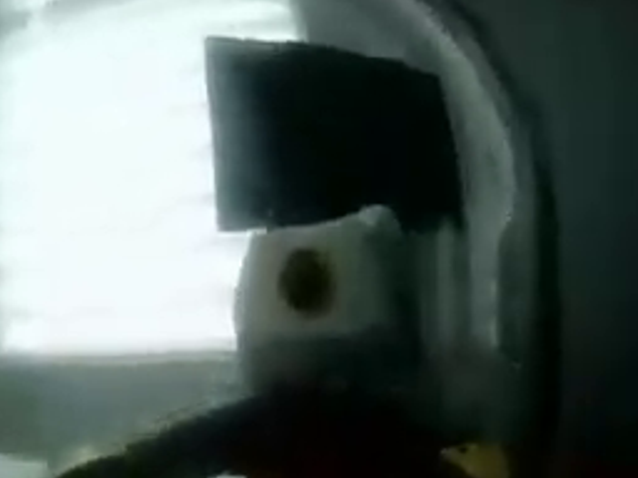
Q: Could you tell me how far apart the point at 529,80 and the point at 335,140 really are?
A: ~622 millimetres
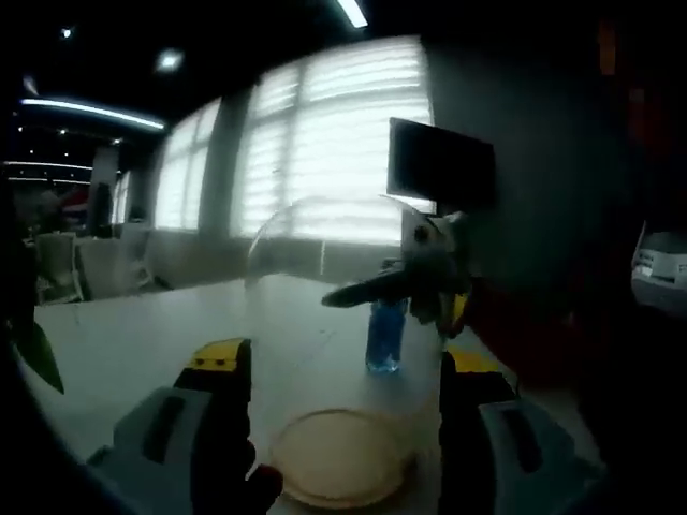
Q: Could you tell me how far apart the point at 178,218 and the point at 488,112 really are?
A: ~3322 millimetres
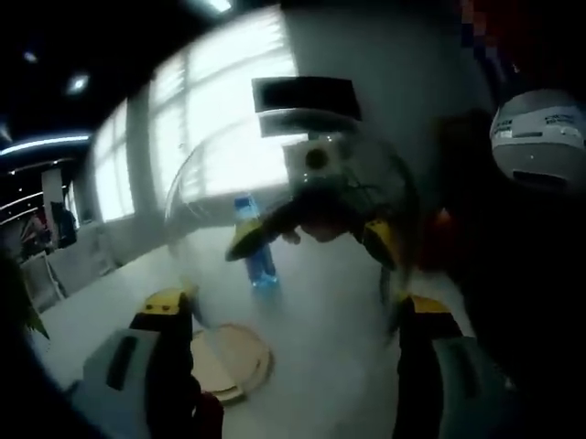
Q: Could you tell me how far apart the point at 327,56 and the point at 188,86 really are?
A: ~1299 millimetres
